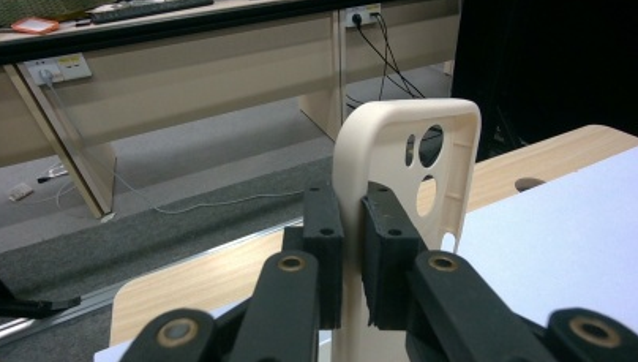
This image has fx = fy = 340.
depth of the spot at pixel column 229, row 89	5 ft
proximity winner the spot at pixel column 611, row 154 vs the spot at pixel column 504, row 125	The spot at pixel column 611, row 154
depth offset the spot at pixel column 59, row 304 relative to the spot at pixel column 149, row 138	-3 ft
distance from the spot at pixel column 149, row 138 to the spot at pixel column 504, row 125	6 ft
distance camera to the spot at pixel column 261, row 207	5 ft
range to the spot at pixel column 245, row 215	5 ft
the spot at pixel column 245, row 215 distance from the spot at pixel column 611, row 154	4 ft
